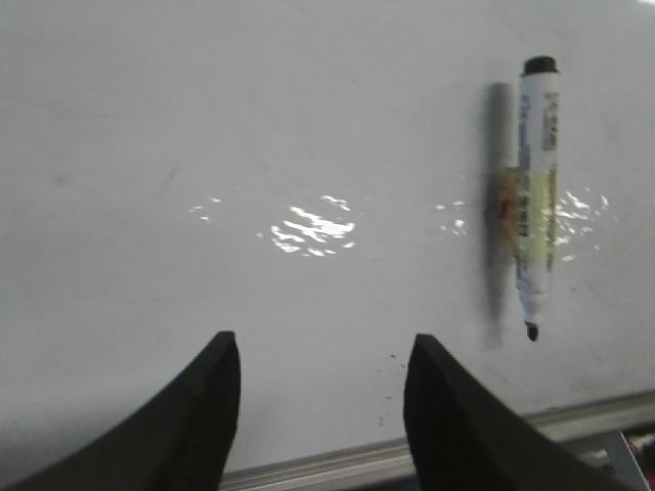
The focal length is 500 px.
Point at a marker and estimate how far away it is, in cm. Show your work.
Location: (539, 94)
Edge pixels: (533, 341), (540, 56)
Apparent size = √((540 - 533)² + (341 - 56)²) = 285 px
Actual size ≈ 13.0 cm
Distance from the camera = focal length × actual size / apparent size = 500 × 13.0 / 285 = 22.8 cm
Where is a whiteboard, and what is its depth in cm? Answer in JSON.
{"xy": [260, 169], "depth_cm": 20.6}
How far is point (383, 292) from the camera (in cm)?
23.2
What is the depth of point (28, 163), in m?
0.180
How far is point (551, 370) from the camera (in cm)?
27.3
